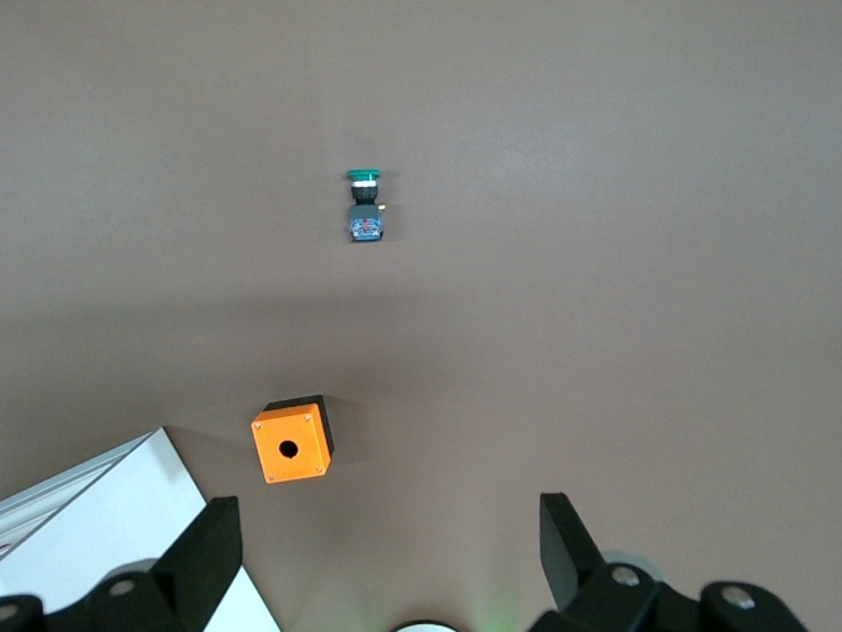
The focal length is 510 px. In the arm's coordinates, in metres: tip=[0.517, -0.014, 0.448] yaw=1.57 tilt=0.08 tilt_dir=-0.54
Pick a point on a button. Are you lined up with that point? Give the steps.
Button: at (363, 206)
Spot straight below the gripper: (426, 298)
Gap right in the image ≈ -0.068 m
Gap up in the image ≈ 0.108 m
Image right, in the arm's axes = (cos(yaw), sin(yaw)) = (cos(1.57), sin(1.57)) = (0.001, 1.000)
Image up, in the arm's axes = (-sin(yaw), cos(yaw)) = (-1.000, 0.001)
Move = gap right × image right + gap up × image up = -0.068 × (0.001, 1.000) + 0.108 × (-1.000, 0.001) = (-0.108, -0.068) m
New position = tip + move = (0.517, -0.014) + (-0.108, -0.068) = (0.409, -0.082) m
Length of the move = √((-0.108)² + (-0.068)²) = 0.128 m
Lined up (within 0.02 m)? 0.128 ≥ 0.02, so no
